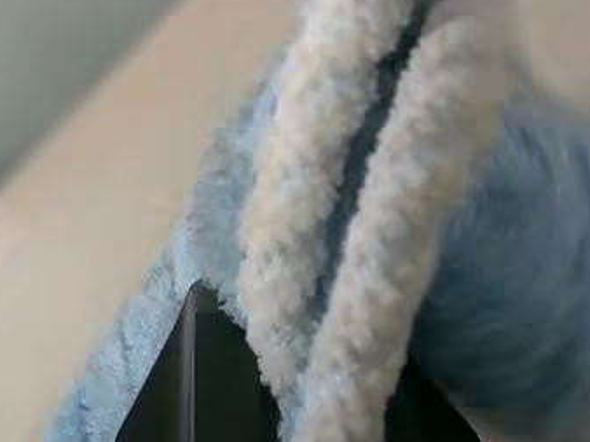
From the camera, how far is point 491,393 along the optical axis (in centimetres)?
8.1

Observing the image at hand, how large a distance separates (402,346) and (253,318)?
1.4 centimetres

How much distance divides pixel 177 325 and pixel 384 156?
28 millimetres

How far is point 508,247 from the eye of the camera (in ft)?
0.252

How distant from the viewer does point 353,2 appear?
6.3 cm

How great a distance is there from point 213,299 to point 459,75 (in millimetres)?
32

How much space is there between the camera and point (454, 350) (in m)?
0.077

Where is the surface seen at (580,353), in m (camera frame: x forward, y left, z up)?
(0.079, -0.030, -0.014)

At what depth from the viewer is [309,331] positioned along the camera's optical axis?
65mm

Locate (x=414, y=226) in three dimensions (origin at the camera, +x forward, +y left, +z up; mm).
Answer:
(59, -10, 0)

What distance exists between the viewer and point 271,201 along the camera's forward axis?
65 mm

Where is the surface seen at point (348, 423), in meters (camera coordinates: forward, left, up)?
(0.059, -0.004, -0.017)

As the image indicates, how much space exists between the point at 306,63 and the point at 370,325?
0.025m

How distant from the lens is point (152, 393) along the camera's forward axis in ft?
0.215

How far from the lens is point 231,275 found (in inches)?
2.84

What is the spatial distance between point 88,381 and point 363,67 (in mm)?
82

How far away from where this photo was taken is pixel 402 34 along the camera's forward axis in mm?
63
